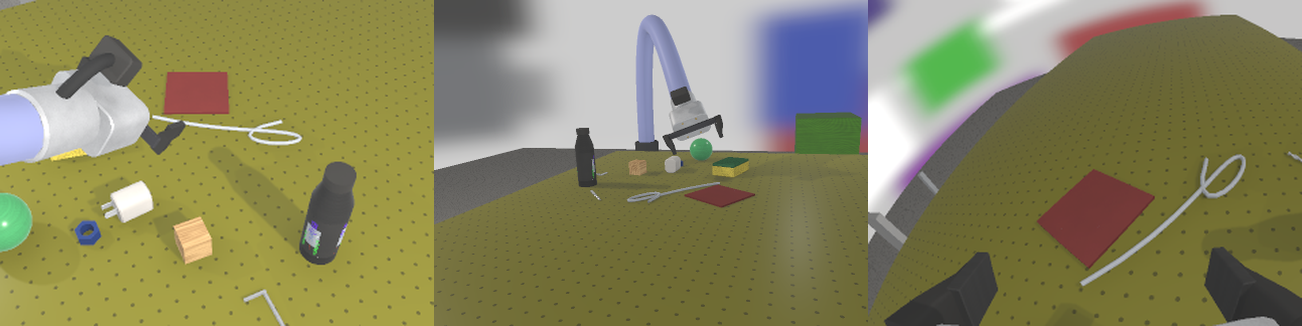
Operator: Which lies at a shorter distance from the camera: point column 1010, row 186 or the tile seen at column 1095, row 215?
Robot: the tile seen at column 1095, row 215
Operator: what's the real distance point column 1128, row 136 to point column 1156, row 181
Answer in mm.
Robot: ~110 millimeters
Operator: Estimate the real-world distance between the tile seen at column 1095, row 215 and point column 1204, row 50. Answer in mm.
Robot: ~588 millimeters
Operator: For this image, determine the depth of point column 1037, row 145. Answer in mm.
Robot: ~435 millimeters
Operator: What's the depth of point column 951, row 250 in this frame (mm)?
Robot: ~302 millimeters
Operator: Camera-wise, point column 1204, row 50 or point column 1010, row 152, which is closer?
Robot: point column 1010, row 152
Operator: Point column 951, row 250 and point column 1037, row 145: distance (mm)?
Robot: ~232 millimeters
